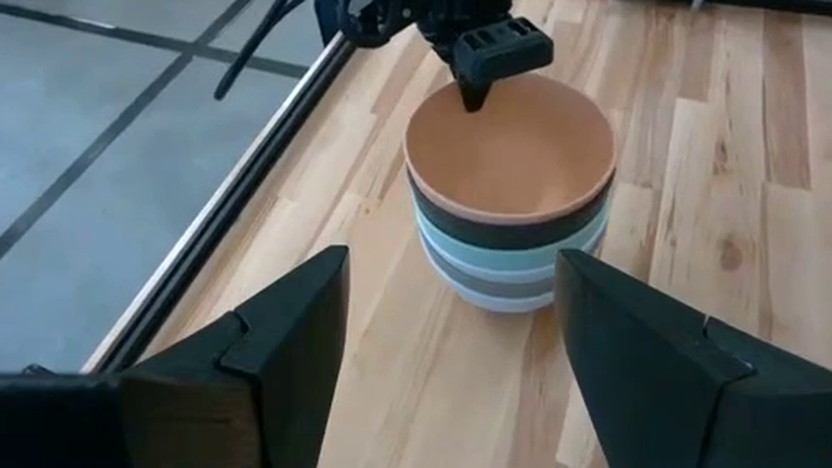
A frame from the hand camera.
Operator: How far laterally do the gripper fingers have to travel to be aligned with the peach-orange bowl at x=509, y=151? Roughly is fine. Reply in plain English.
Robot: Close to 2 in to the right.
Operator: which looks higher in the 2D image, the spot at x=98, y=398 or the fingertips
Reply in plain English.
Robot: The fingertips are higher in the 2D image.
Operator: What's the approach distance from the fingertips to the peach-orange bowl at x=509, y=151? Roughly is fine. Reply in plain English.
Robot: I'd say 11 in.
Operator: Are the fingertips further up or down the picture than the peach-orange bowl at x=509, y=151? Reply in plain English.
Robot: The fingertips are further down in the picture.
